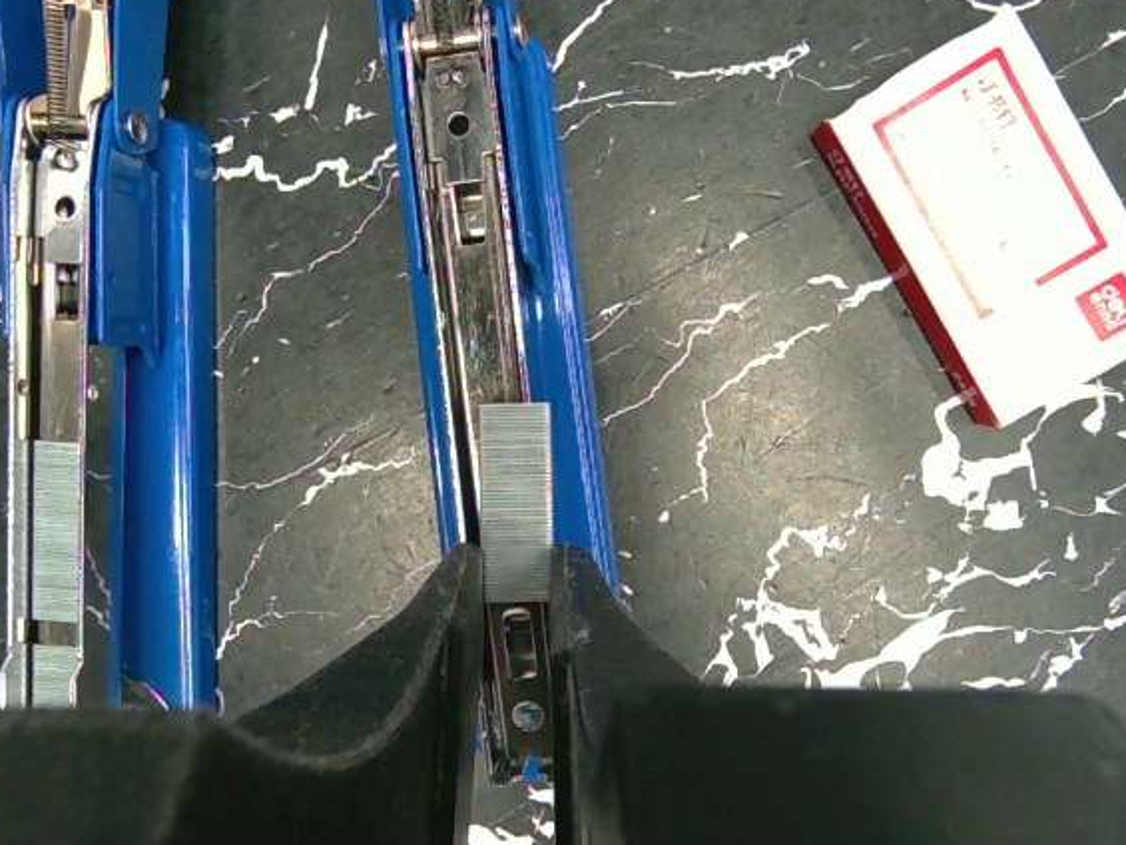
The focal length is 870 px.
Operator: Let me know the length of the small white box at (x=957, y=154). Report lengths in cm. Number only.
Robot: 6.8
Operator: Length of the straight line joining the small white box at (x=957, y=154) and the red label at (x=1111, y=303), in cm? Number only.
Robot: 4.0
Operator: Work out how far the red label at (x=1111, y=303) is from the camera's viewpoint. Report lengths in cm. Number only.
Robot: 16.1
